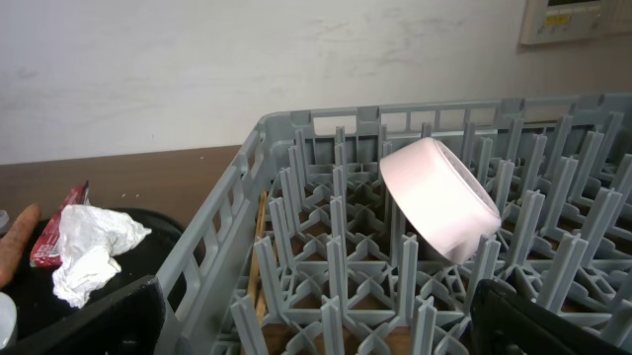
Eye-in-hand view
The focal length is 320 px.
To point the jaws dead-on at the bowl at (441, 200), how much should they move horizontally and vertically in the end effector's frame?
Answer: right: 10.2 cm, down: 5.3 cm
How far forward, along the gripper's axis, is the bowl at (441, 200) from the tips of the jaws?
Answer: around 15.4 cm
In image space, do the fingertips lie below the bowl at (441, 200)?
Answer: yes
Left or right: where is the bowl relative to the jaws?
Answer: right
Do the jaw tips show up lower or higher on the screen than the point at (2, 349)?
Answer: higher
